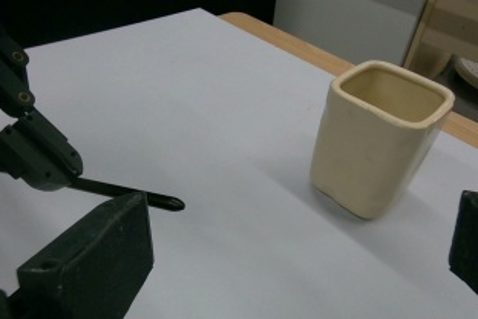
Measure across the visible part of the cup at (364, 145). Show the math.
Real size ≈ 12.8 cm
Opposite edges: (334, 202), (405, 69)
Size in pixels = √((405 − 334)² + (202 − 69)²) = 151 px
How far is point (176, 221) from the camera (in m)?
0.284
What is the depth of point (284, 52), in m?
0.528
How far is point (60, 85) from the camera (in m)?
0.414
